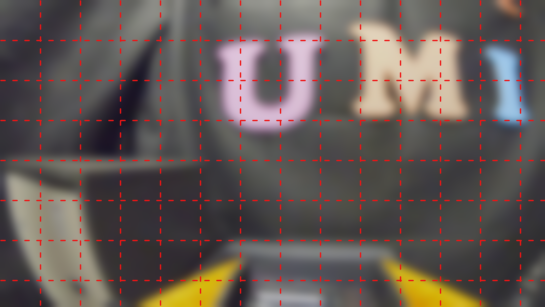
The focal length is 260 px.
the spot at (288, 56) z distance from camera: 61.9 centimetres.
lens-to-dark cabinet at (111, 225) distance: 24.3 centimetres.
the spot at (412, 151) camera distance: 56.7 centimetres.
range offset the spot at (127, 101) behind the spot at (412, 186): 14.3 centimetres.
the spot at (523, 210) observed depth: 48.2 centimetres.
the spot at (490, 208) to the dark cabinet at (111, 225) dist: 85.1 centimetres.
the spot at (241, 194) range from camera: 70.4 centimetres.
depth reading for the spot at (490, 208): 51.2 centimetres.
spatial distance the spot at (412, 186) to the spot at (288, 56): 49.9 centimetres.
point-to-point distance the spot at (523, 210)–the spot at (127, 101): 131.9 centimetres.
